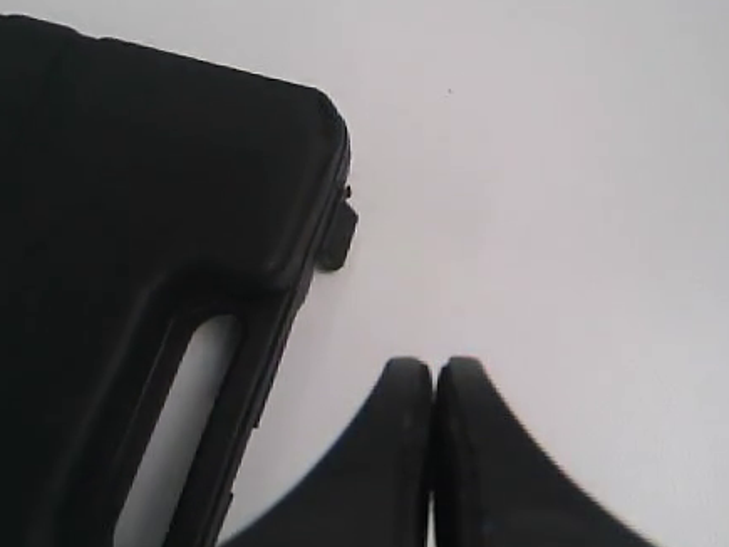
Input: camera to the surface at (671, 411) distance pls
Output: 33.4 centimeters.
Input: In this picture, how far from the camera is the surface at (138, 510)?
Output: 33.0 centimeters.
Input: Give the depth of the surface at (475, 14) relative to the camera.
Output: 39.7 centimeters.
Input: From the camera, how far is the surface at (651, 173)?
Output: 36.7 centimeters.
